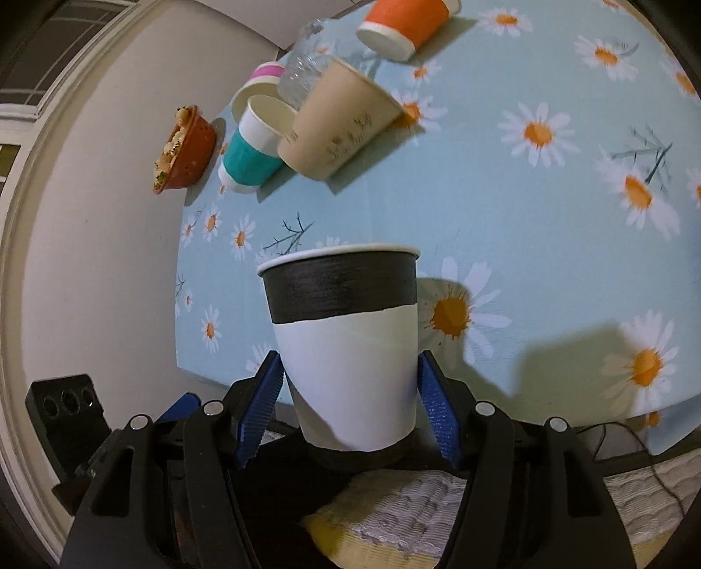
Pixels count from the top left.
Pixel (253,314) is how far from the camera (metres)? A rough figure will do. 0.27 m from the camera.
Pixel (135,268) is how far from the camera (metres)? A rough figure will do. 0.56 m from the camera.
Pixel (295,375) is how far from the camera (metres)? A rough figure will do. 0.10 m from the camera.
